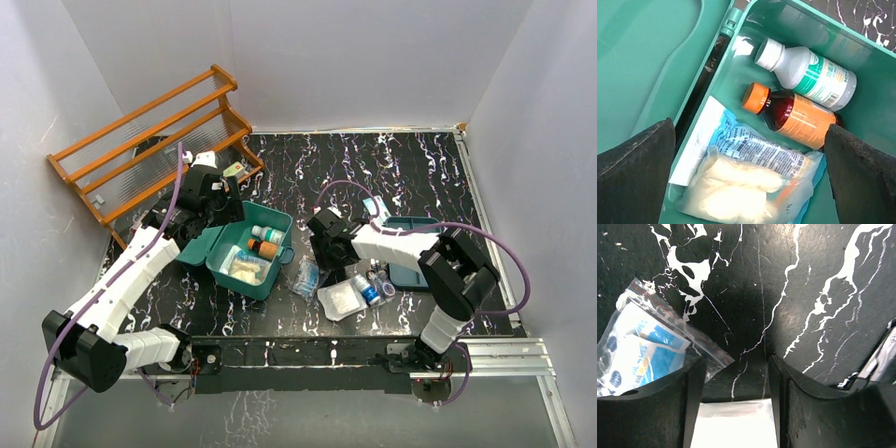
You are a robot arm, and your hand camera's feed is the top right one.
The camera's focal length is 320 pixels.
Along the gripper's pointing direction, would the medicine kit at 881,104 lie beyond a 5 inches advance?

no

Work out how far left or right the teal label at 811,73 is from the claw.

Roughly 2.3 inches to the right for the teal label at 811,73.

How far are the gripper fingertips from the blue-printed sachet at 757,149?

The blue-printed sachet at 757,149 is 6.9 inches away.

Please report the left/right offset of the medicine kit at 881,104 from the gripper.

Close to 4.6 inches to the right.

